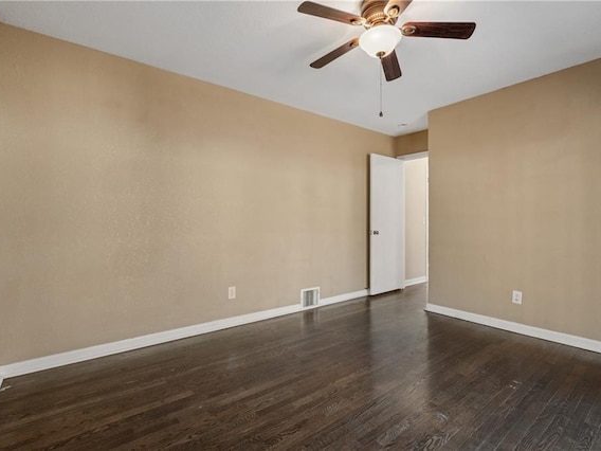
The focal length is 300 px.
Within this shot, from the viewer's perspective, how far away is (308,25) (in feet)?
7.34

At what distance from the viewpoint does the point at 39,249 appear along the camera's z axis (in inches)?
95.0

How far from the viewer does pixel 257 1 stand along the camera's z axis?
200cm

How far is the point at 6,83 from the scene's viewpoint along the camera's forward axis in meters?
2.31

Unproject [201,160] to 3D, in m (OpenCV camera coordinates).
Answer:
(-1.01, -0.67, 3.17)

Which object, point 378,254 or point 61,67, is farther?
point 378,254

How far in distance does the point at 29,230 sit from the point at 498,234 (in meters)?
4.32

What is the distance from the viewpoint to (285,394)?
205 centimetres

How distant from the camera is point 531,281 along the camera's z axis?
2.99 m

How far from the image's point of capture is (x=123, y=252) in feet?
9.01

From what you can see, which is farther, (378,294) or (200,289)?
(378,294)

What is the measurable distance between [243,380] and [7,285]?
186 cm

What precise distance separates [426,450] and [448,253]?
2.62m

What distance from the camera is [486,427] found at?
5.48 ft

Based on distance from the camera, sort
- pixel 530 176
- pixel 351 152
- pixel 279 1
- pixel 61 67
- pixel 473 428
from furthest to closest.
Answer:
pixel 351 152, pixel 530 176, pixel 61 67, pixel 279 1, pixel 473 428

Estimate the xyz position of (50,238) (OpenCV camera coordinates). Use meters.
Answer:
(-1.94, 0.10, 2.45)

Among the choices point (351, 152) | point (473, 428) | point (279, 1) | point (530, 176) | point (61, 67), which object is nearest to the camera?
point (473, 428)

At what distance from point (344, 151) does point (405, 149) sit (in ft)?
4.05

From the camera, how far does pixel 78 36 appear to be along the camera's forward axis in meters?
2.45

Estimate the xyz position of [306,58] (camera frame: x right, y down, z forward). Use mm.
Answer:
(57, -1483, 2695)

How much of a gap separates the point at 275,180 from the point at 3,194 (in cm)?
235

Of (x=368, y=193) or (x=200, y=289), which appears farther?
(x=368, y=193)

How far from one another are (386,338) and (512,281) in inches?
59.3
